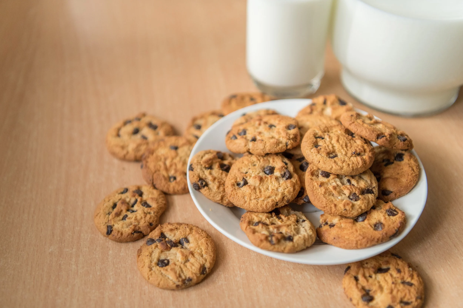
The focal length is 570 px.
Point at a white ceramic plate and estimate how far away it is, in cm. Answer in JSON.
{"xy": [313, 213], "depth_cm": 43.7}
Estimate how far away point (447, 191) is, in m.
0.467
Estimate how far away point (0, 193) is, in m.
0.473
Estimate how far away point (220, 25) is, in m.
0.693
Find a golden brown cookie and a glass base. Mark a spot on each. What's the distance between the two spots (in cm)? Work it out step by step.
Golden brown cookie: at (362, 226), depth ≈ 40.0 cm
Glass base: at (289, 89), depth ≈ 56.4 cm
Gap across the image ≈ 12.1 cm
Depth gap = 56.4 - 40.0 = 16.4 cm
Total distance = sqrt(gap across the image^2 + depth gap^2) = sqrt(12.1^2 + 16.4^2) = 20.4 cm
